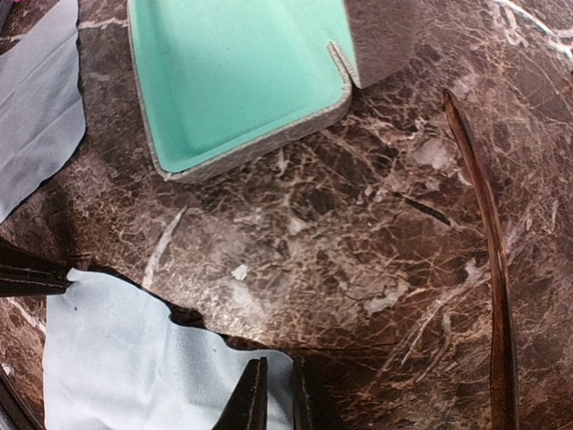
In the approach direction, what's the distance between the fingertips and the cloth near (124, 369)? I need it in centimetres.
0.8 centimetres.

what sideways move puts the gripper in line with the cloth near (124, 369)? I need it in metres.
Left: 0.067 metres.

